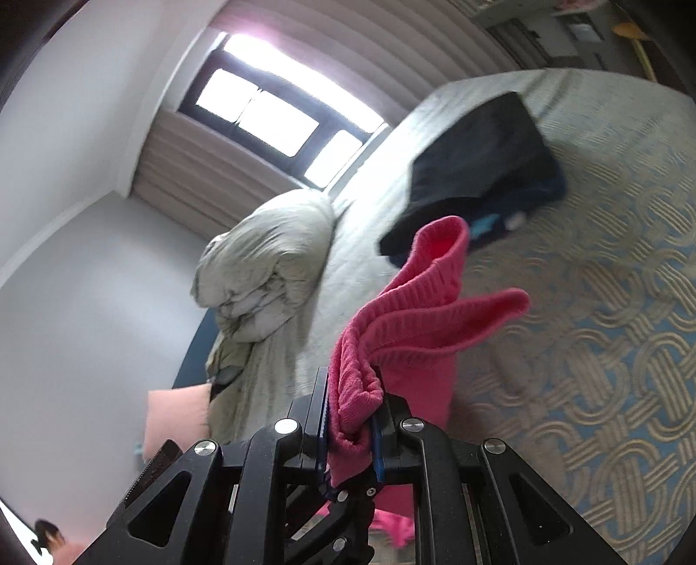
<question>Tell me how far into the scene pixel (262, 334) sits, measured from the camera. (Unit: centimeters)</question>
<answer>around 110 cm</answer>
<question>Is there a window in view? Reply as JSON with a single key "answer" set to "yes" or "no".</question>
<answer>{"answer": "yes"}</answer>
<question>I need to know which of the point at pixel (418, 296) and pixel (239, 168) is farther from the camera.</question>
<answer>pixel (239, 168)</answer>
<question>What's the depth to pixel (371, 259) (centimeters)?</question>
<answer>around 63 cm</answer>
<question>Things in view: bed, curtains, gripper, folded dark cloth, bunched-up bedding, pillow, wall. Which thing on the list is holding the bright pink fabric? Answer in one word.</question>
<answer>Gripper</answer>
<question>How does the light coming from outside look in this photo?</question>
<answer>The daylight is so bright that the window panes look washed out to white.</answer>
